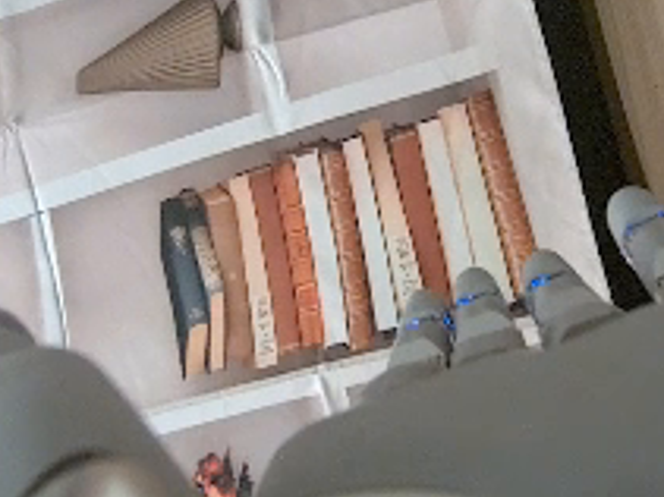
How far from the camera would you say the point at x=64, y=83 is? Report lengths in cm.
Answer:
53.4 cm
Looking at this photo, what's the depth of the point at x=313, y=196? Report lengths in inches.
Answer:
19.2 in
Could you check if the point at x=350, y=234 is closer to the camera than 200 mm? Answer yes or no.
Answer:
no
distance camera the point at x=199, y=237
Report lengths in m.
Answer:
0.506 m
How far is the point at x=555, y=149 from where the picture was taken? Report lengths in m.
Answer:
0.452 m
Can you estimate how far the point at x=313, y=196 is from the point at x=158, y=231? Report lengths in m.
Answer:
0.118 m
